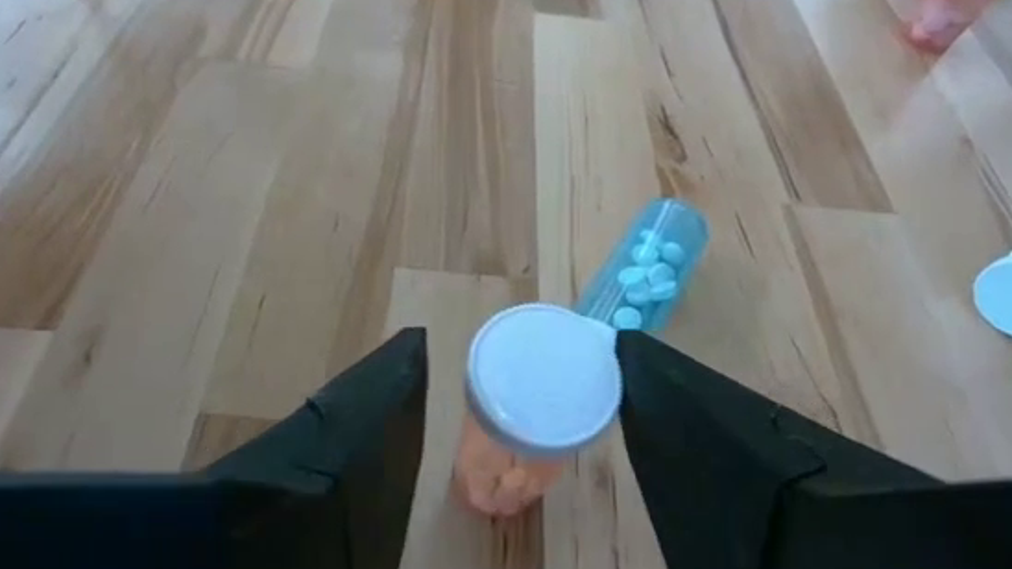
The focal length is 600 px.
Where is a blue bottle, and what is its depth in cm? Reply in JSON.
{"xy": [630, 298], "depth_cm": 17.1}
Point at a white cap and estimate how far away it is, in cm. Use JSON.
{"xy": [543, 368], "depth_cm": 10.1}
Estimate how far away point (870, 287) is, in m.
0.195
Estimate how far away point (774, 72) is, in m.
0.259
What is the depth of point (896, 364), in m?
0.179
